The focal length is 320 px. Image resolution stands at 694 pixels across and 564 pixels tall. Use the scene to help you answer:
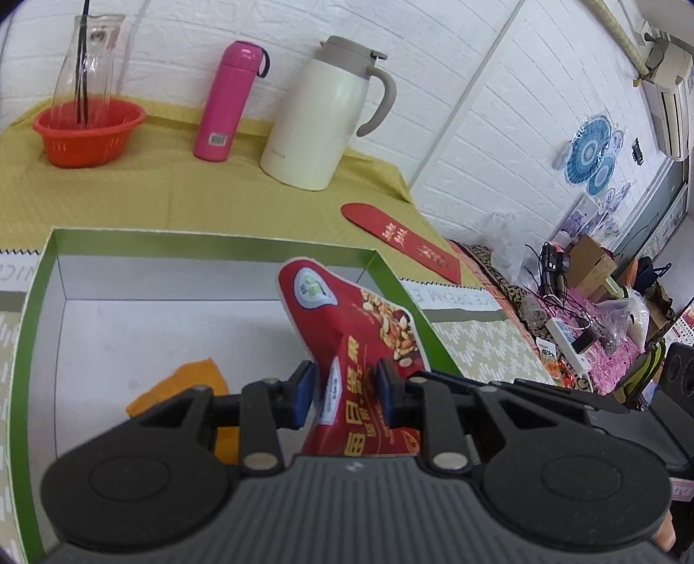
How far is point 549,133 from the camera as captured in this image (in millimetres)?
773

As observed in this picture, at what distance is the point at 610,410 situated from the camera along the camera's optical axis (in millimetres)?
146

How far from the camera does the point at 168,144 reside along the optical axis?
416 millimetres

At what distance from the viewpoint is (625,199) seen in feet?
4.247

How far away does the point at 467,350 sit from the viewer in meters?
0.372

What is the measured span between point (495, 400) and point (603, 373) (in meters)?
1.050

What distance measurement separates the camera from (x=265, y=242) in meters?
0.235

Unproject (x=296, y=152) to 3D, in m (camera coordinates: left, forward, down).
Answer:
(0.095, 0.466, -0.211)

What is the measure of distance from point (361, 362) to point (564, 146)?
1.090m

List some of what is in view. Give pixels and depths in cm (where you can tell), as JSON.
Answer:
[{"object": "red envelope", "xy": [399, 238], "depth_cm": 51.6}, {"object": "pink flask", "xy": [225, 104], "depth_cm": 39.5}, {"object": "cream thermos jug", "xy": [321, 117], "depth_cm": 43.7}, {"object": "open green-rimmed box", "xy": [208, 238], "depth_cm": 20.8}, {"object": "orange bowl", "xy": [86, 134]}, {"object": "orange packet", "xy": [191, 382]}]

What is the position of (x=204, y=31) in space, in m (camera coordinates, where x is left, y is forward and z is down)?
(0.241, 0.343, -0.403)

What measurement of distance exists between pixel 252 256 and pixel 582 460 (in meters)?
0.237

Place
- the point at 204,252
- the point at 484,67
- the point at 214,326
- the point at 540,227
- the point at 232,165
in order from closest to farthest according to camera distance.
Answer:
the point at 204,252 < the point at 214,326 < the point at 232,165 < the point at 484,67 < the point at 540,227

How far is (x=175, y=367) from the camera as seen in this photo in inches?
7.63

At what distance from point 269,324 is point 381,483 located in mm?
226

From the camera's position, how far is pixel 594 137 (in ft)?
2.798

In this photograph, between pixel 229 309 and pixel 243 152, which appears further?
pixel 243 152

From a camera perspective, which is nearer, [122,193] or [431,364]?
[431,364]
